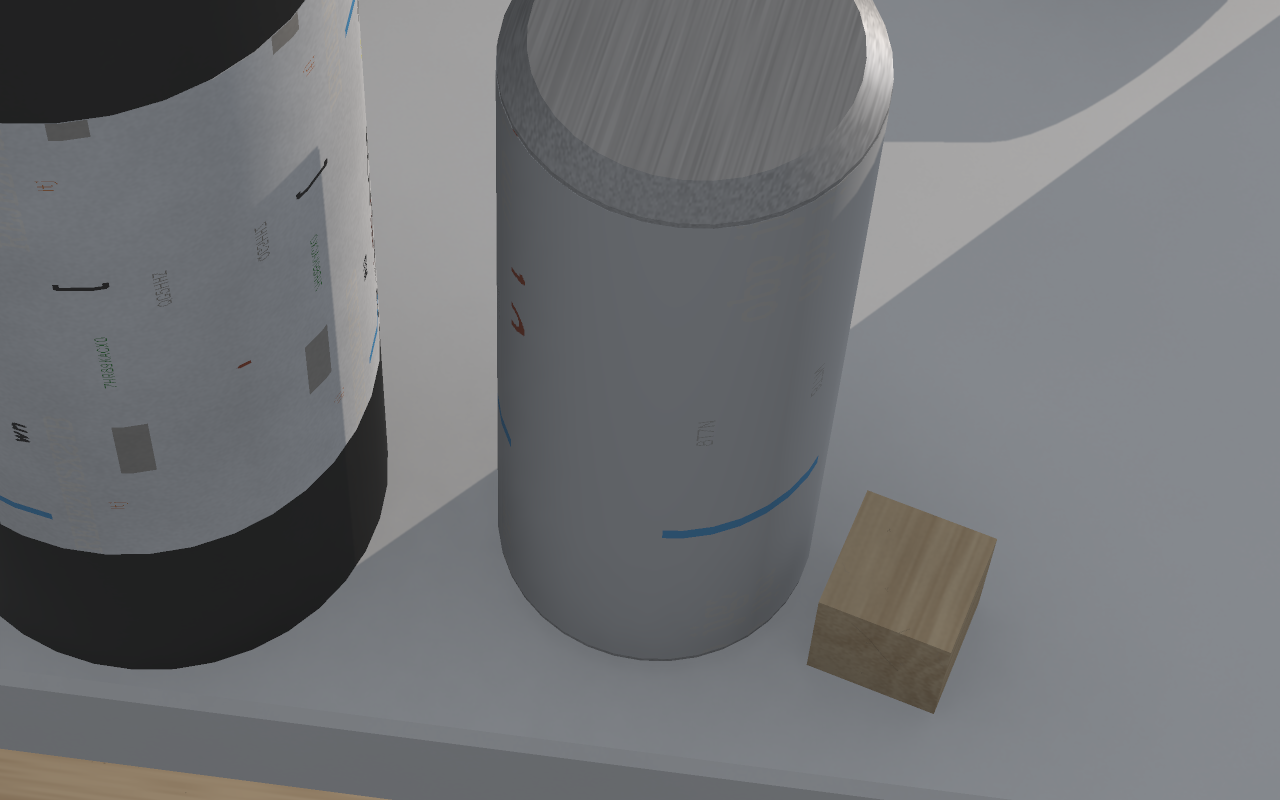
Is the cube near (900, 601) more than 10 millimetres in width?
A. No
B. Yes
B. Yes
